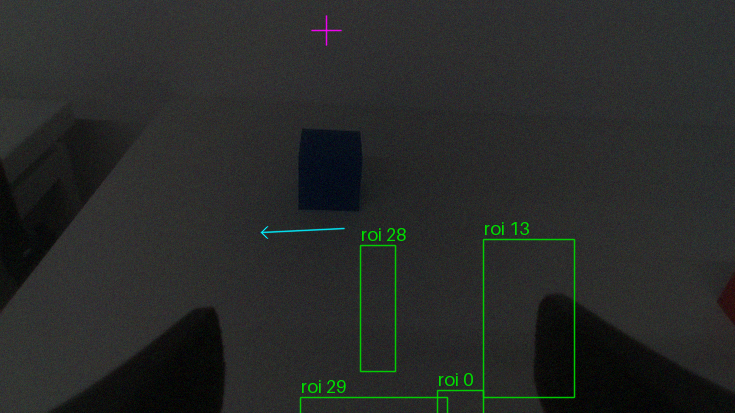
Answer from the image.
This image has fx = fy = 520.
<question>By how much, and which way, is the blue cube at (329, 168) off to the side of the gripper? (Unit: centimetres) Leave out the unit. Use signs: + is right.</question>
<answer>-3.3</answer>
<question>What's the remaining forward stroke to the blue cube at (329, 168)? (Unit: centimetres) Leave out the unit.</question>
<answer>29.7</answer>
